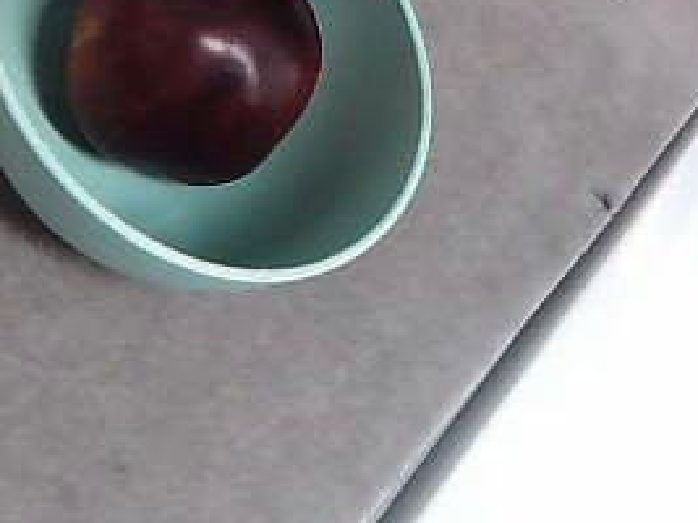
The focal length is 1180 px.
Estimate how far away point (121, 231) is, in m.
0.256
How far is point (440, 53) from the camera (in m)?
0.392
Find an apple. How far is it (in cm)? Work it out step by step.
Location: (192, 45)
Endpoints: (79, 1), (299, 111)
Size in pixels = sqrt((299 - 79)**2 + (111 - 1)**2) = 246 px
Real size ~ 5.9 cm
Depth = focal length * real size / size in pixels = 1180 * 5.9 / 246 = 28.3 cm
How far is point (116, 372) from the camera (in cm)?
30.6
